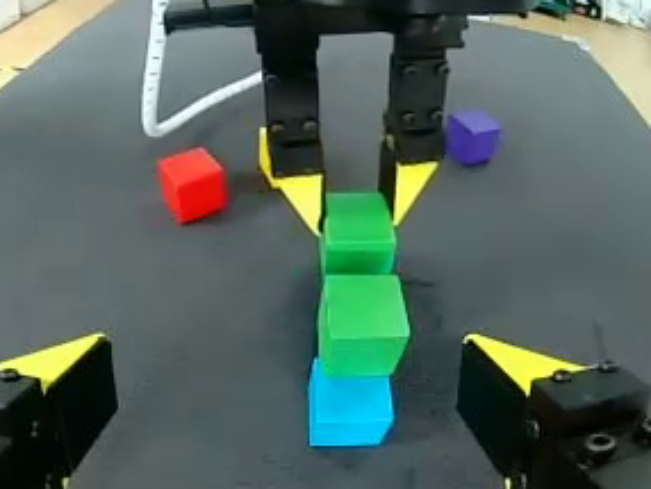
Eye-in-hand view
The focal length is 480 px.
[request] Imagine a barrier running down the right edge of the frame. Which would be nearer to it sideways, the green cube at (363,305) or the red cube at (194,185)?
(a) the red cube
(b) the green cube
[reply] b
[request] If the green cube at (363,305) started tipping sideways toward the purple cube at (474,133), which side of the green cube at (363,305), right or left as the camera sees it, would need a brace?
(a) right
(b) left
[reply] a
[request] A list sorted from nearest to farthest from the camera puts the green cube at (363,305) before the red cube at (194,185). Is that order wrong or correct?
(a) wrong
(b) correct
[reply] b
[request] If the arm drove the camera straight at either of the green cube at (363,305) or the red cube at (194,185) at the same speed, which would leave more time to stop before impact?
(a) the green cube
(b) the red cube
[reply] b
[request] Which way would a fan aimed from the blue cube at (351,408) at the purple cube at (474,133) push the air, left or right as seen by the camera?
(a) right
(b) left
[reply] a
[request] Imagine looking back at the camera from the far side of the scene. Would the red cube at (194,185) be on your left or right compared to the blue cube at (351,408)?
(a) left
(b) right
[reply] b
